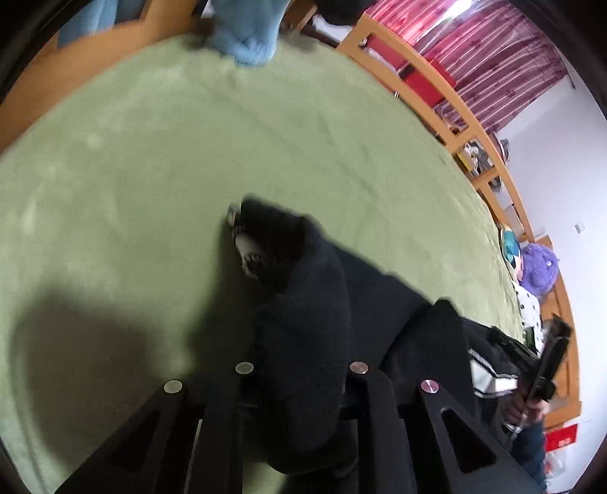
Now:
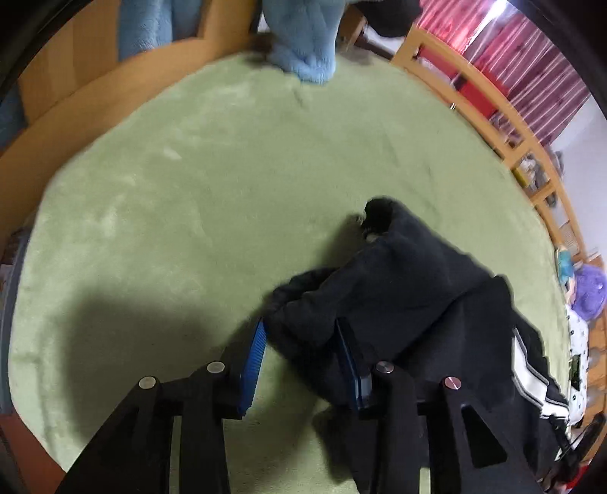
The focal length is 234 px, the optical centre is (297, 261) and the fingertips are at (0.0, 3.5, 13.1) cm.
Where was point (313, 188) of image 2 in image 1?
[240, 170]
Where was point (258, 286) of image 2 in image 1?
[176, 278]
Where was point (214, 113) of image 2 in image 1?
[143, 96]
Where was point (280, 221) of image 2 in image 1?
[202, 206]
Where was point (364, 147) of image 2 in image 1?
[299, 129]
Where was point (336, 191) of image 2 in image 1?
[265, 172]
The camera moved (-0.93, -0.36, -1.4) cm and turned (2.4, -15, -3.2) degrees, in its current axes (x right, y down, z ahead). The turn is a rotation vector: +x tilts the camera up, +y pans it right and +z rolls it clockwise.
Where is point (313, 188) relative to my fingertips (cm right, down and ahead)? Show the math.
Match in image 1: (240, 170)
Lens distortion: small
Corrected for the turn = (240, 170) rotated by (-2.4, 15, 3.2) degrees = (307, 182)
Shift in x = 307 − 313 = -6 px, too small to triangulate
Depth ≈ 19.1 cm
Right of the camera ≈ 1.4 cm
Down from the camera ≈ -6.2 cm
From the fingertips = (right, down, depth) − fingertips = (1.4, -6.2, 19.1) − (0.0, 3.5, 13.1) = (1.4, -9.7, 6.0) cm
Would closing now pinch that exact spot? no
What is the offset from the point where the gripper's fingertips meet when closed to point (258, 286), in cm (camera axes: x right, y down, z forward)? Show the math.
Match in image 1: (176, 278)
Lens distortion: too large to triangulate
Depth ≈ 14.0 cm
Right of the camera = (x − centre x) × depth ÷ focal length = (258 − 297) × 14.0 ÷ 234 = -2.3 cm
Down from the camera = (y − centre y) × depth ÷ focal length = (286 − 261) × 14.0 ÷ 234 = 1.5 cm
From the fingertips = (right, down, depth) − fingertips = (-2.3, 1.5, 14.0) − (0.0, 3.5, 13.1) = (-2.3, -2.0, 0.9) cm
Would closing now pinch that exact spot? maybe
